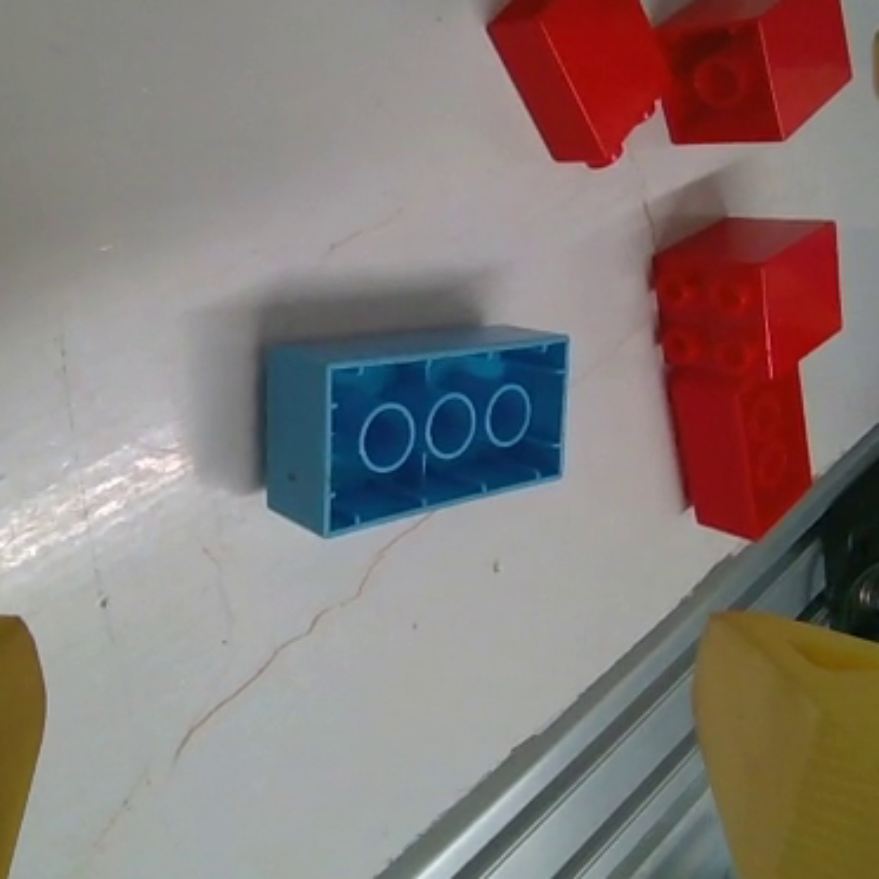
Input: Tell me how far into the scene the upside-down blue lego seen at (417, 428) sits, measured from the camera.
Output: About 17.8 centimeters
Input: Sideways, where's the upside-down blue lego seen at (417, 428) compared to the fingertips?
Output: 1.0 centimeters to the right
